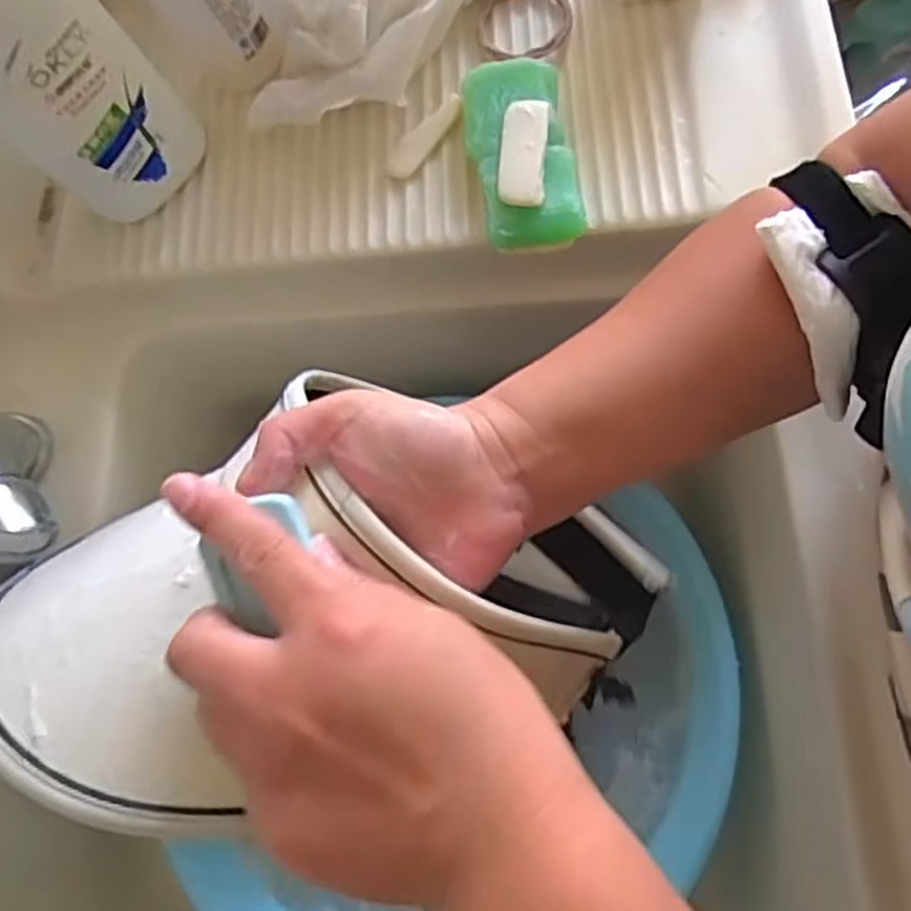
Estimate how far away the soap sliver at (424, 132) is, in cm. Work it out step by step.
Endpoints: (460, 96), (389, 176)
True span ≈ 5.9 cm
Span in the image = sqrt((460 - 389)^2 + (176 - 96)^2) = 107 px
Focal length ≈ 800 px
Distance from the camera = focal length * true span / span in the image = 800 * 5.9 / 107 = 44.1 cm
